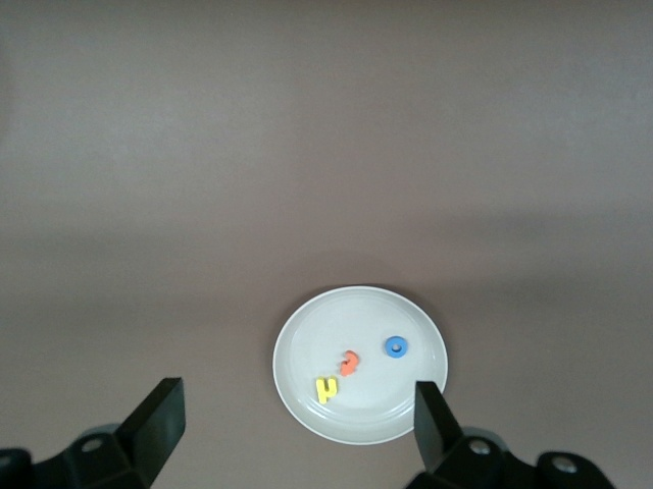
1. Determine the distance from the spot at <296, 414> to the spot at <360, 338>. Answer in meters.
0.119 meters
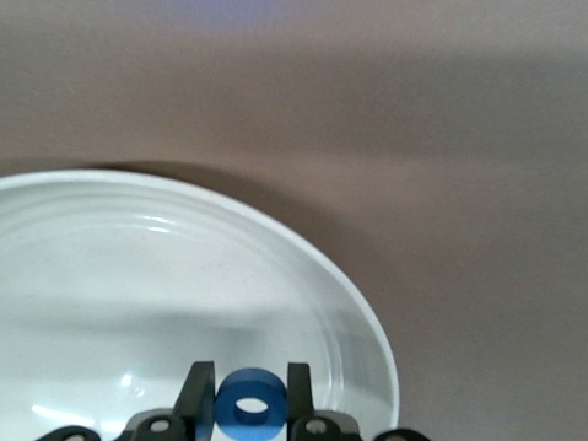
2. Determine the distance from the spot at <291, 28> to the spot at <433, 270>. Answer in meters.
0.099 meters
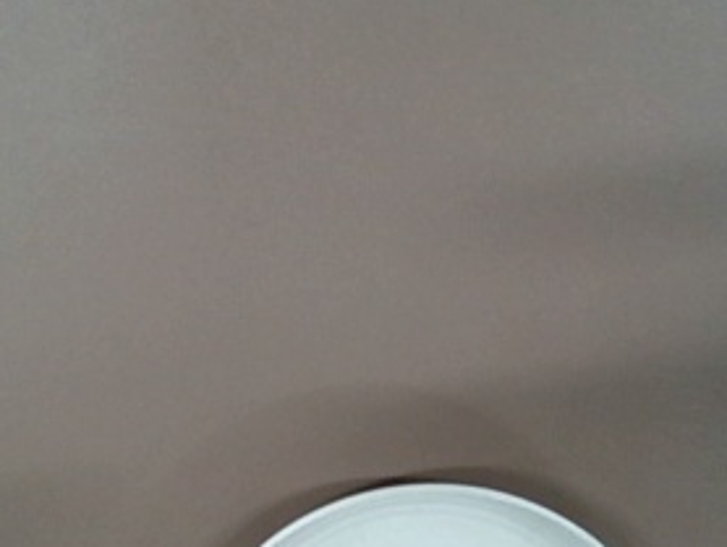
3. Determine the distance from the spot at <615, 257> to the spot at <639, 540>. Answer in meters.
0.118 meters
